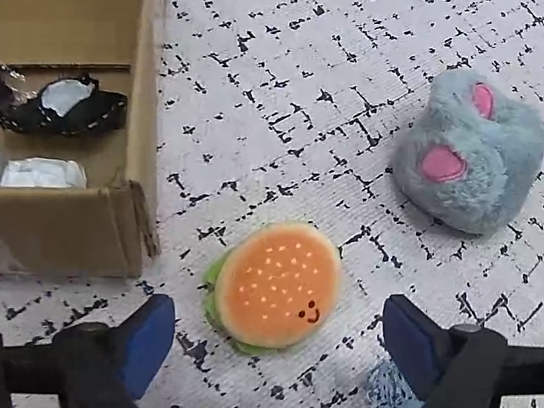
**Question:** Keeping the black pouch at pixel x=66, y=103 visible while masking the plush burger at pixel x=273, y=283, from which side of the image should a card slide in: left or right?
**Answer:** right

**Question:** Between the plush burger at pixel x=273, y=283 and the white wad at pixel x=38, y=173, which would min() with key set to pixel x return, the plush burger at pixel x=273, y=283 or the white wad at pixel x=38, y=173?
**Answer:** the white wad

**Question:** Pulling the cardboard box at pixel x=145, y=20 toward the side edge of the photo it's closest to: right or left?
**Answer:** left

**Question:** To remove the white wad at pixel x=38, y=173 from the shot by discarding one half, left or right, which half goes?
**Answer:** left

